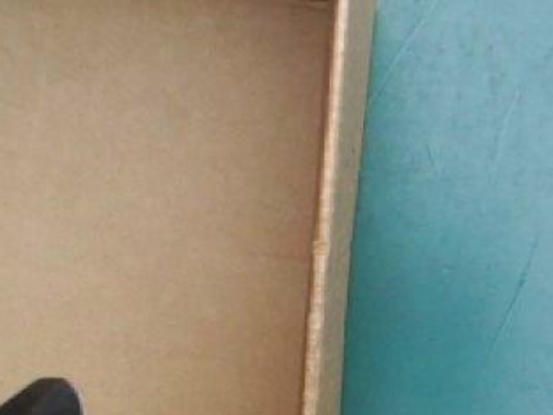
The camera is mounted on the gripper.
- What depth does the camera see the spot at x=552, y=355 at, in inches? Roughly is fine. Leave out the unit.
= 12
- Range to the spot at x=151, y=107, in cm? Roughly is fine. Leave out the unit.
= 32
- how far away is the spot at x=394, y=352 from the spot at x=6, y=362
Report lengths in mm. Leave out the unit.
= 138
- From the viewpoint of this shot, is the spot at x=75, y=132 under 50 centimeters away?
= Yep.
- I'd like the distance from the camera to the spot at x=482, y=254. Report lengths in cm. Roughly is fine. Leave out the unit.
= 30
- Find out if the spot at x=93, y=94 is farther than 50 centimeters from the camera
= Nope.
